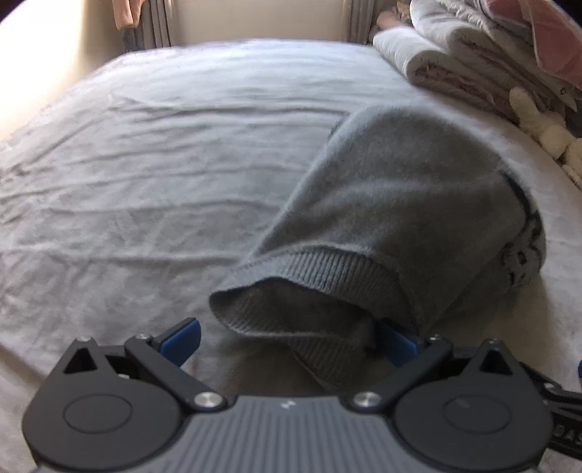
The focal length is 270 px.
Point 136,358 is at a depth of 7.4 centimetres.
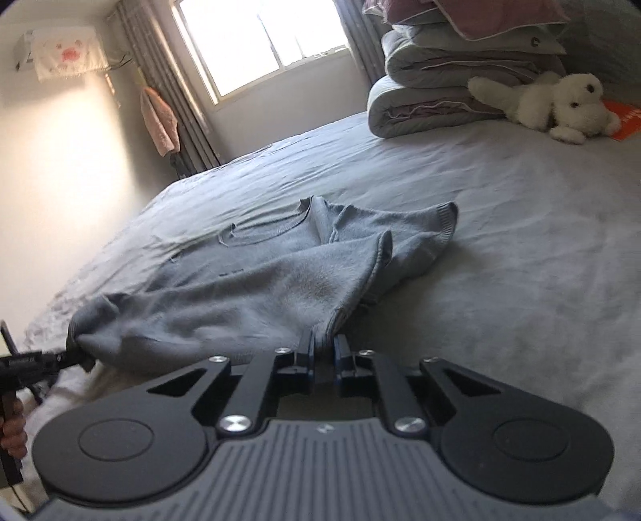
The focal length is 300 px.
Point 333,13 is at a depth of 181.1 centimetres.
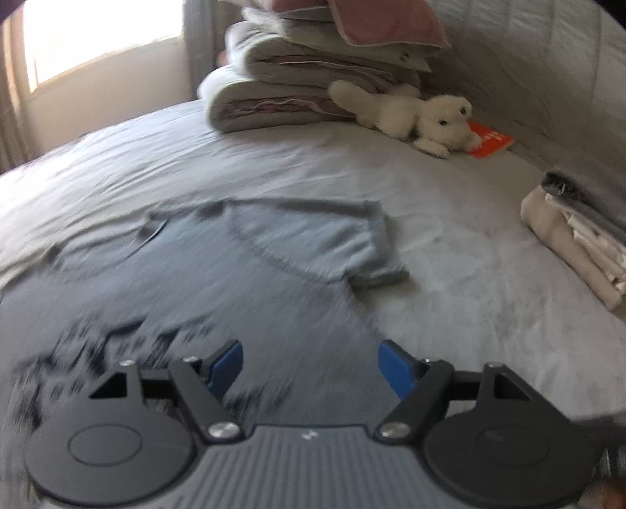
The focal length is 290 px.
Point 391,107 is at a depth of 49.9 centimetres.
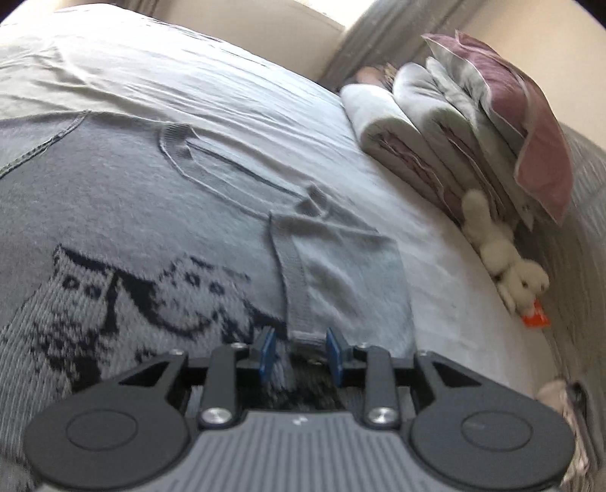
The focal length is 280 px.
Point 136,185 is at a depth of 17.7 centimetres.
